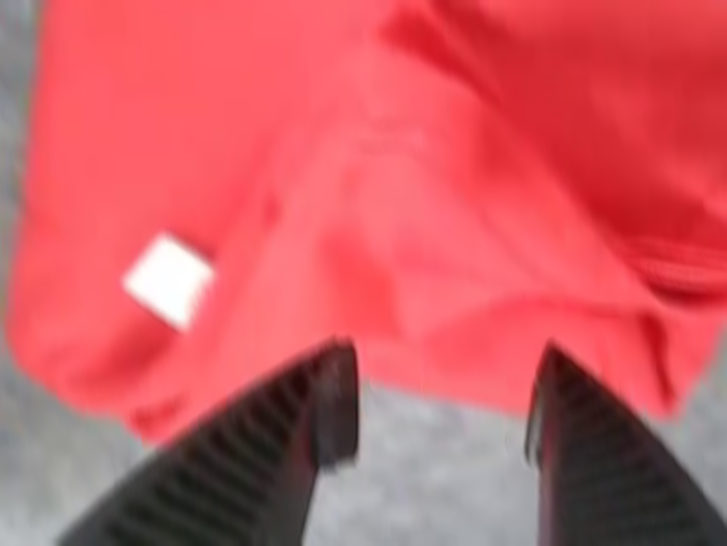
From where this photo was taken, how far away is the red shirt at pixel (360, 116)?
17.9 cm, roughly.
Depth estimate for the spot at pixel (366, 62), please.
Somewhere near 17.6 cm.
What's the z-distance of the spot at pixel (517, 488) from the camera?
The depth is 23.5 cm.
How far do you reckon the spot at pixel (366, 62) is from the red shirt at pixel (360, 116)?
They're about 1.2 cm apart.
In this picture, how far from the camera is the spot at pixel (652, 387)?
Somewhere near 20.5 cm.
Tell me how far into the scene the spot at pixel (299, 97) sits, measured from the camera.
I'd estimate 18.0 cm.
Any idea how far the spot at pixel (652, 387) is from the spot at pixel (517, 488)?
About 5.4 cm, straight-line.
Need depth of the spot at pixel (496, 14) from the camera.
About 17.3 cm.
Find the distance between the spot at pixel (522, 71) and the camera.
I'd estimate 17.8 cm.
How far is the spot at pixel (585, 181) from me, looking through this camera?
Estimated at 18.7 cm.
